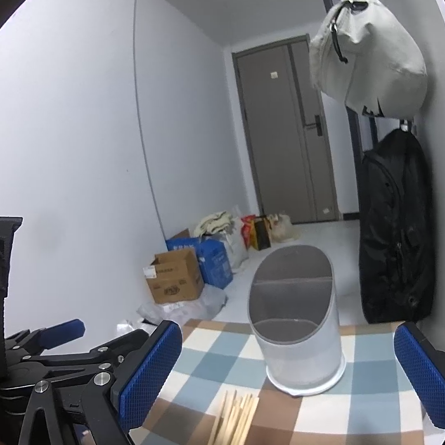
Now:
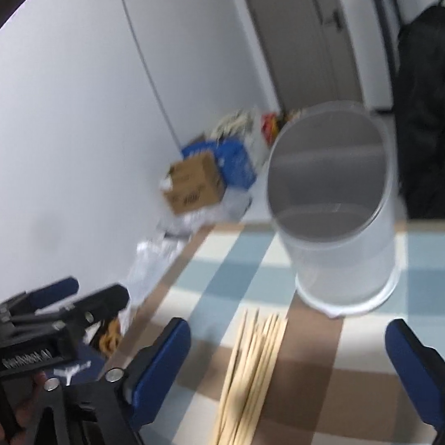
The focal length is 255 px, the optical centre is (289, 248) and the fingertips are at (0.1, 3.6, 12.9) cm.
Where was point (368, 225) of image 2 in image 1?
[317, 330]
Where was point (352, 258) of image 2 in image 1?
[307, 353]
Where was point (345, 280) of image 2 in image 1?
[303, 369]
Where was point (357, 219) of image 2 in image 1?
[311, 326]
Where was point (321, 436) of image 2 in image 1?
out of view
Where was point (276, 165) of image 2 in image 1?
[256, 287]
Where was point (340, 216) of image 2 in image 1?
[300, 324]
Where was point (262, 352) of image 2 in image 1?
[239, 420]
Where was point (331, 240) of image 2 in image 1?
[293, 341]
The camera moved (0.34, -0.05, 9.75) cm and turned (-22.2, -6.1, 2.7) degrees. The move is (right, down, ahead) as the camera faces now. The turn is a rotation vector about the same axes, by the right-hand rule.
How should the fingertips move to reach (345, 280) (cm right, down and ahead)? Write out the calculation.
Same point in image 1: (303, 369)
Lens distortion: too large to triangulate
Depth ≈ 21.2 cm
Right of the camera = (x - centre x) · depth / focal length = (345 - 289) · 21.2 / 255 = 4.7 cm
Down from the camera = (y - centre y) · depth / focal length = (280 - 248) · 21.2 / 255 = 2.7 cm
From the fingertips = (right, down, depth) - fingertips = (4.7, 2.7, 21.2) - (0.1, 3.6, 12.9) = (4.6, -0.9, 8.3) cm
Between the fingers? no
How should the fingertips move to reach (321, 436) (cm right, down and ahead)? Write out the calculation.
Same point in image 1: out of view, so can't triangulate
Depth ≈ 16.3 cm
Right of the camera ≈ 2.5 cm
Down from the camera ≈ 15.1 cm
From the fingertips = (right, down, depth) - fingertips = (2.5, 15.1, 16.3) - (0.1, 3.6, 12.9) = (2.4, 11.5, 3.4) cm
Between the fingers? no
